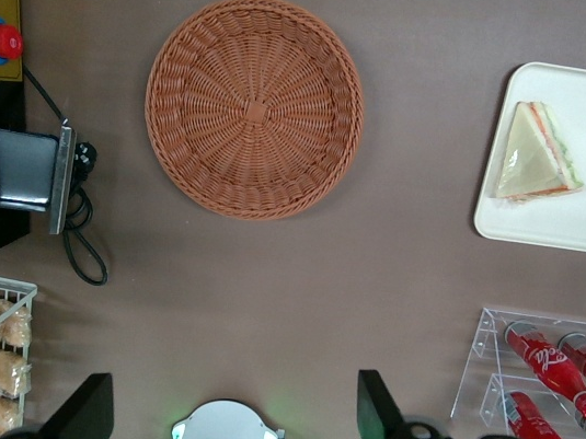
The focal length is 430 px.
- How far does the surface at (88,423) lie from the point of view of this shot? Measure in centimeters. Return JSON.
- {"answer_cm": 12}
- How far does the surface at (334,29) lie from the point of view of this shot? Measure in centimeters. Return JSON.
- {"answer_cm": 58}
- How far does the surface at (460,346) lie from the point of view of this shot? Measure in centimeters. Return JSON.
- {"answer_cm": 73}
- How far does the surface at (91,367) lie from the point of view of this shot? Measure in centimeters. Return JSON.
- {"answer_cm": 75}
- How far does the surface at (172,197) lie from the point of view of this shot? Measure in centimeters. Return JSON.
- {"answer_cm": 66}
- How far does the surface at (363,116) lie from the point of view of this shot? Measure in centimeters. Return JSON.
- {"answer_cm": 56}
